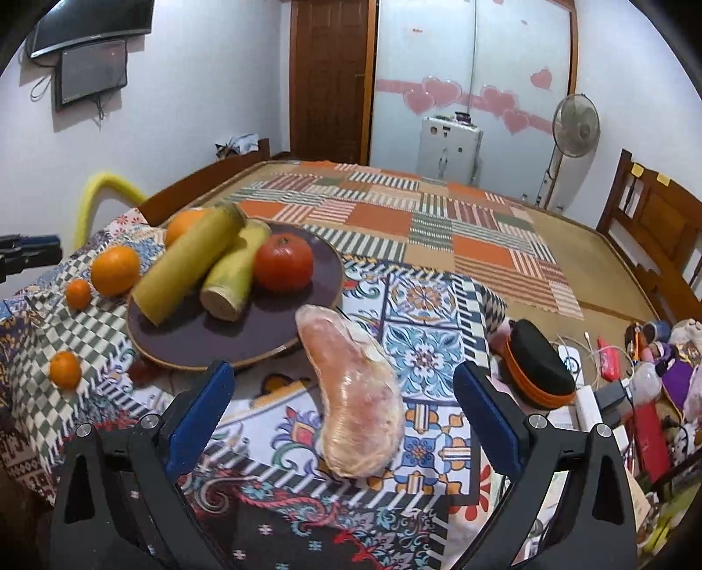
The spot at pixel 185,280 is 1.8 in above the work surface.
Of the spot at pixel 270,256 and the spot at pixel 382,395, the spot at pixel 382,395 is lower.
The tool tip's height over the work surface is 1.7 in.
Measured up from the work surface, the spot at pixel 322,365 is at 1.1 in.
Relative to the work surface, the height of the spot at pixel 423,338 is 0.0 in.
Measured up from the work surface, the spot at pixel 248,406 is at 0.0 in.
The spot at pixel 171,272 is 2.1 in above the work surface.
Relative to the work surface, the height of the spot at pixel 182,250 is 2.5 in.
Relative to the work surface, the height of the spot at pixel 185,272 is 2.0 in.
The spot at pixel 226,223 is 2.7 in above the work surface.
